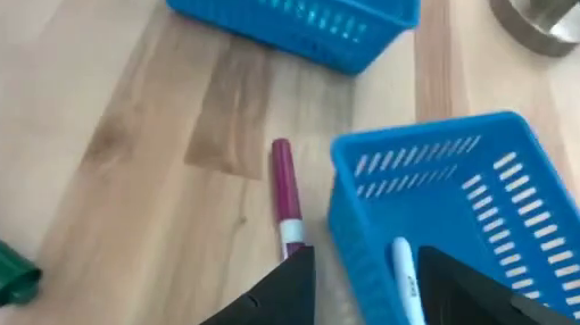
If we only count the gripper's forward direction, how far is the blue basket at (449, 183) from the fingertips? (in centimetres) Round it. Roughly 12 centimetres ahead of the tips.
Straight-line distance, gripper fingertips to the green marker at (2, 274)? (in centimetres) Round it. The fingertips are 13 centimetres from the green marker at (2, 274).
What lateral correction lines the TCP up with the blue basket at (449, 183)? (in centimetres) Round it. 6 centimetres right, roughly.
